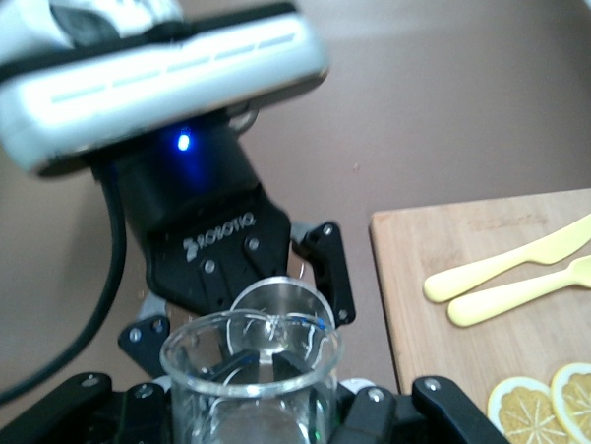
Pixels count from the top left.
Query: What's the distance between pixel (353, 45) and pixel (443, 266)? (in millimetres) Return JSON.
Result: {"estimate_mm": 332}
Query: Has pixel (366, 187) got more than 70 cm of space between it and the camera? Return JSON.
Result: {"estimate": false}
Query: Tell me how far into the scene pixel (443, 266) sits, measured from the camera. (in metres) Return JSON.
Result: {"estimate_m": 0.324}
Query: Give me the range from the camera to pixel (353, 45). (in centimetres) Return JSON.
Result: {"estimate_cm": 50.5}
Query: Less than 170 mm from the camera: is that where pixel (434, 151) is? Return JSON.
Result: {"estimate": false}
